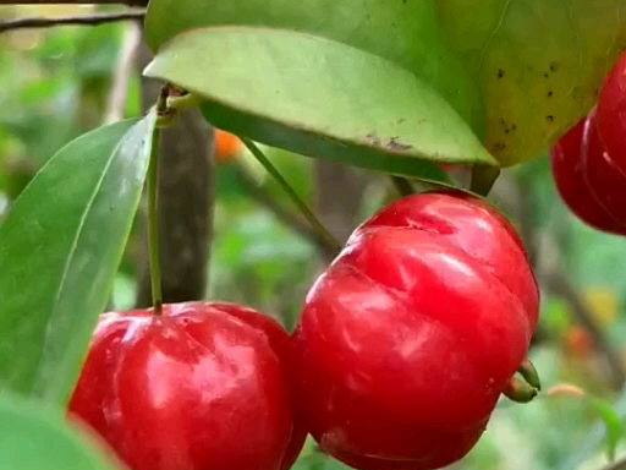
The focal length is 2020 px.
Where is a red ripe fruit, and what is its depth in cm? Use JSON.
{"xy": [413, 334], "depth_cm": 18.0}
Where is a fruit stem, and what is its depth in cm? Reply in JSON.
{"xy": [154, 220], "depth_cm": 20.2}
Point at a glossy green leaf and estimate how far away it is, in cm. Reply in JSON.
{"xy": [318, 89], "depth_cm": 17.6}
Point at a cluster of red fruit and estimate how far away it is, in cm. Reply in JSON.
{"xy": [328, 377], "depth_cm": 18.1}
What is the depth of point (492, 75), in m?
0.198
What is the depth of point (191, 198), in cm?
25.7
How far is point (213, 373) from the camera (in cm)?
18.2
